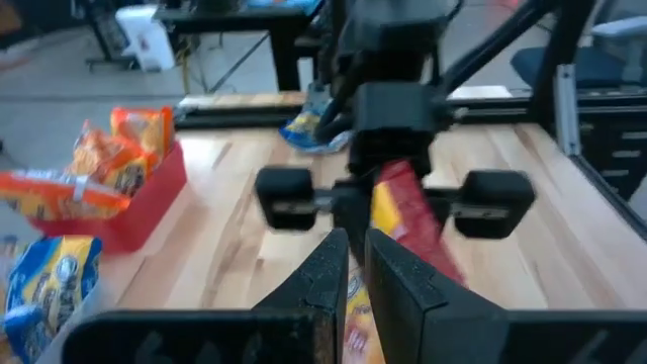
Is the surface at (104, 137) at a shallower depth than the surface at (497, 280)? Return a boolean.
false
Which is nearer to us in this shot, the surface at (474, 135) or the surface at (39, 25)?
Closer: the surface at (474, 135)
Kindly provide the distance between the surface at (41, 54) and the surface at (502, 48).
Approximately 6370 millimetres.
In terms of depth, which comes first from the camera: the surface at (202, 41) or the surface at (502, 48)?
The surface at (502, 48).
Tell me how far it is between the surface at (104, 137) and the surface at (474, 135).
Roughly 583 millimetres.
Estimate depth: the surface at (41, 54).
Its depth is about 4755 millimetres.
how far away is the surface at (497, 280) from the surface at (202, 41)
5103 millimetres
